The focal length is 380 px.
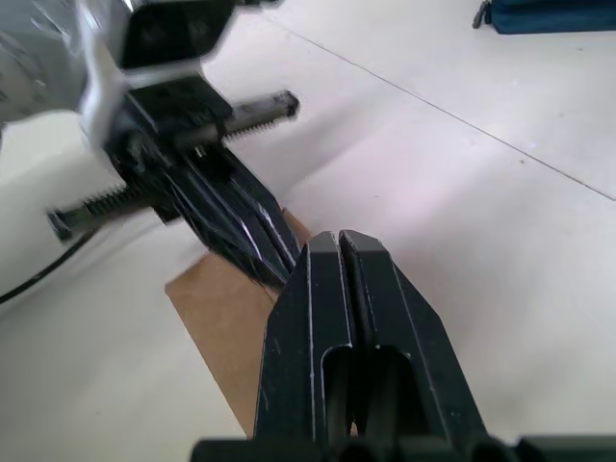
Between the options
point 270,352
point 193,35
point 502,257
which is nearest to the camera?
point 270,352

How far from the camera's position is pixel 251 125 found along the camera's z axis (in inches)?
6.49

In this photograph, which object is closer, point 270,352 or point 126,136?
point 270,352

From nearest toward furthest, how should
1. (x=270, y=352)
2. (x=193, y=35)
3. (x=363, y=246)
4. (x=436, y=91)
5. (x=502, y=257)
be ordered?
(x=270, y=352) → (x=363, y=246) → (x=193, y=35) → (x=502, y=257) → (x=436, y=91)

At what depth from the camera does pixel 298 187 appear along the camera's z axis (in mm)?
262

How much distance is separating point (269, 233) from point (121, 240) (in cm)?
18.7

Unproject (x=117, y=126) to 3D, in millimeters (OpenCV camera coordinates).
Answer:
(-77, -42, 151)

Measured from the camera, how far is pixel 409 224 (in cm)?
22.4

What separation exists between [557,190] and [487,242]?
2.23 inches

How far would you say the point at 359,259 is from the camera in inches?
3.08

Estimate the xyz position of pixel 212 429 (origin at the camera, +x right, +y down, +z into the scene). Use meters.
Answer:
(-0.045, 0.093, 0.175)

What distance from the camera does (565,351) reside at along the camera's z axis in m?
0.16

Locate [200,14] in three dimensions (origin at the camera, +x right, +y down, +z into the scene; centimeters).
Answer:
(-3.8, -7.4, 12.9)

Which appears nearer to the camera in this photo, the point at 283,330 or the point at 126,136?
the point at 283,330

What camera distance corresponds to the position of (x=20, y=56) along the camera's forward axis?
16.1 centimetres

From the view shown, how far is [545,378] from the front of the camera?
0.523 feet

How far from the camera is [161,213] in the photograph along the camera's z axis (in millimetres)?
175

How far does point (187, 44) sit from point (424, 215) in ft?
0.51

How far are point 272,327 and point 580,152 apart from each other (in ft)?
0.80

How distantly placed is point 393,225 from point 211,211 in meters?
0.13

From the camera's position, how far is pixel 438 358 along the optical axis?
0.06 metres

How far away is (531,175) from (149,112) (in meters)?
0.21

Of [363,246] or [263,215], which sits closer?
[363,246]
